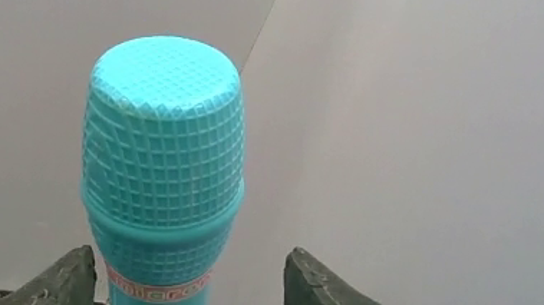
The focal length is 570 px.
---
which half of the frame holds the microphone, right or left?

left

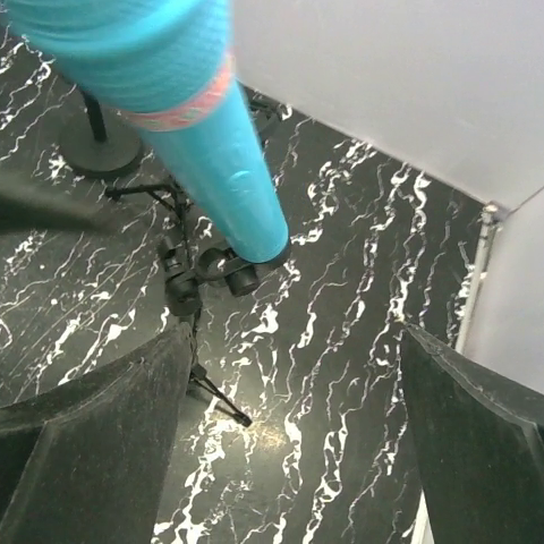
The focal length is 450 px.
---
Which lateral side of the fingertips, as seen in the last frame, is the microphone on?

left

